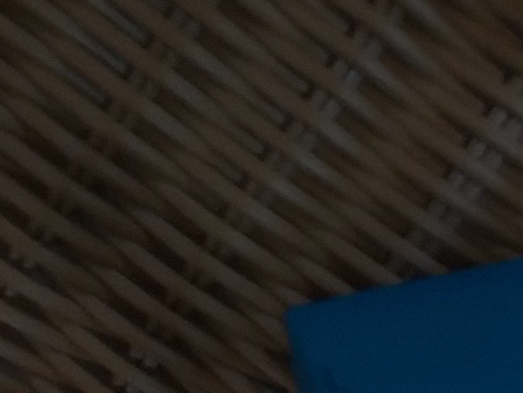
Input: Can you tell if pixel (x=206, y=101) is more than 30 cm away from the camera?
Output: nope
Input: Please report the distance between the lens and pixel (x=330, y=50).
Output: approx. 14 cm
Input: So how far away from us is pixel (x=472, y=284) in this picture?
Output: approx. 14 cm
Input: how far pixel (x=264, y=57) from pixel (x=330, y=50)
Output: approx. 1 cm
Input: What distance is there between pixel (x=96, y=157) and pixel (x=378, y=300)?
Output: approx. 5 cm
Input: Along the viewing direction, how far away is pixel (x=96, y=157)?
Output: approx. 14 cm
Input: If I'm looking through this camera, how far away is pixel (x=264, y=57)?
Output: approx. 14 cm
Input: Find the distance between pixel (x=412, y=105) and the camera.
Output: approx. 14 cm
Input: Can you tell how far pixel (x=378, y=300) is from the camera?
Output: approx. 14 cm
